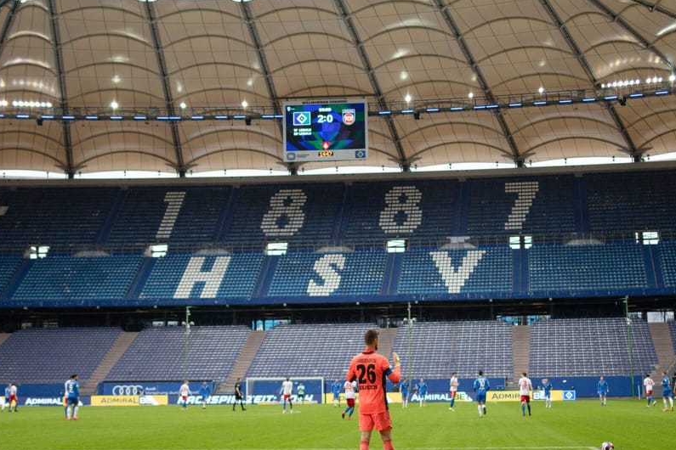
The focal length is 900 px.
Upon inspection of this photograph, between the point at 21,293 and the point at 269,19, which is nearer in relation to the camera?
the point at 269,19

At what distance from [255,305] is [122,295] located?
9712 mm

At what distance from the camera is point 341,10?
45.8 m

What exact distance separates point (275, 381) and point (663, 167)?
33494 mm

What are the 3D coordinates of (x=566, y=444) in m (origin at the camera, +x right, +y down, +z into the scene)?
(4.61, 4.42, 18.05)

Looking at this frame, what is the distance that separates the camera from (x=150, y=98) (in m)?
56.3

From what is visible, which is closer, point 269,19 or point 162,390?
point 269,19

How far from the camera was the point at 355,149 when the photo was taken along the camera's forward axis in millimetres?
38623

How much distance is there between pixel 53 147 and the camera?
220 ft

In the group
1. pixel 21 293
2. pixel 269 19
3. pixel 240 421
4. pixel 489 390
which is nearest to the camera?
pixel 240 421

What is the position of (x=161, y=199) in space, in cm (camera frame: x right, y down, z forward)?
(-1413, -205, 7327)

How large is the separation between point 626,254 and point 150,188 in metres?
37.5

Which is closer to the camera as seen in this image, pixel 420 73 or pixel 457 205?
pixel 420 73

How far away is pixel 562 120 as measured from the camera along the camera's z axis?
59.4m

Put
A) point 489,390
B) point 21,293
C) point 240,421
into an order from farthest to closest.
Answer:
1. point 21,293
2. point 489,390
3. point 240,421

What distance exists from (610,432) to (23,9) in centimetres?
3750

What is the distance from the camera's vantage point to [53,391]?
60621 millimetres

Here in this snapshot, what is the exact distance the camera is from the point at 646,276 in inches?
2453

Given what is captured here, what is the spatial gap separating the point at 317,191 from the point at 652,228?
26193mm

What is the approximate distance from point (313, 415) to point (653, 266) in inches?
1460

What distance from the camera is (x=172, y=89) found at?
5515 cm

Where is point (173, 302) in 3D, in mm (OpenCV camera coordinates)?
(-11801, 5599, 65700)

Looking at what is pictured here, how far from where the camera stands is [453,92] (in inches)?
2129
